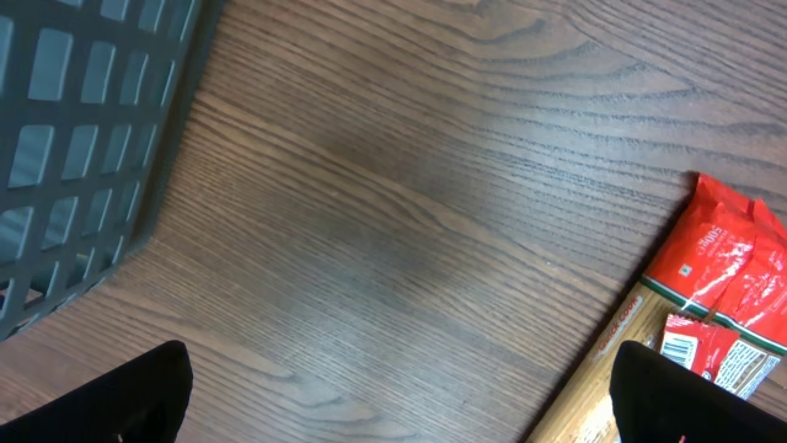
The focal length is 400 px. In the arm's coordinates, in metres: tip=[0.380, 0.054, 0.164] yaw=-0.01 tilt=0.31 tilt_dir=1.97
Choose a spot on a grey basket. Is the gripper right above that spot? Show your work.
Grey basket: pixel (102, 57)
Where the gripper would land: (426, 229)
Error right in the picture ≈ -0.133 m
Error up in the picture ≈ 0.089 m
Picture right, in the arm's axes = (cos(yaw), sin(yaw)) = (cos(-0.01), sin(-0.01)) = (1.000, -0.010)
Picture up, in the arm's axes = (-sin(yaw), cos(yaw)) = (0.010, 1.000)
Move = error right × picture right + error up × picture up = -0.133 × (1.000, -0.010) + 0.089 × (0.010, 1.000) = (-0.132, 0.090) m
Goal = tip + move = (0.380, 0.054) + (-0.132, 0.090) = (0.248, 0.144) m
Length of the move = √((-0.132)² + 0.090²) = 0.160 m
Lined up (within 0.02 m)? 0.160 ≥ 0.02, so no
